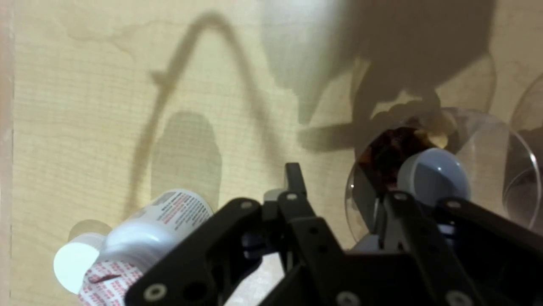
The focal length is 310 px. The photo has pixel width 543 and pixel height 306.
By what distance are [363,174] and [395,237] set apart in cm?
5.0

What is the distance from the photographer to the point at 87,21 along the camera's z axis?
21.4cm

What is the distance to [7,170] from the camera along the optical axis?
0.240 metres

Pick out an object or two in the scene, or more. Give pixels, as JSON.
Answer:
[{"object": "clear cup", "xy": [487, 135]}]

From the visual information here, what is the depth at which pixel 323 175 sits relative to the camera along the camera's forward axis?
0.220 metres

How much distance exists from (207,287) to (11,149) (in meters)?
0.240

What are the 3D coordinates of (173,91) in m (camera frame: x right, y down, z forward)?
(-0.070, -0.043, 0.218)

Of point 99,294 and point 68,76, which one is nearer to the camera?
point 99,294

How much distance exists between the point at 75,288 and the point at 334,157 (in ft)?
0.712

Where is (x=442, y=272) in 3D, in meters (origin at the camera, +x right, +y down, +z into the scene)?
(0.042, 0.030, 0.078)

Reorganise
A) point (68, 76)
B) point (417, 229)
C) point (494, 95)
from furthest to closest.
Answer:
point (68, 76) > point (494, 95) > point (417, 229)

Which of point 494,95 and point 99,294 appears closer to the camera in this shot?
point 99,294

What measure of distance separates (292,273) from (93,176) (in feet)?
0.669

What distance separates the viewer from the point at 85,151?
0.760 feet

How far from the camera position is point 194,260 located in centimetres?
9.0

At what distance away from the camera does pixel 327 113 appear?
21.2cm

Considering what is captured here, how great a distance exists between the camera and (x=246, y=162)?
223 millimetres

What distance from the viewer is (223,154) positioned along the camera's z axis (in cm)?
22.4
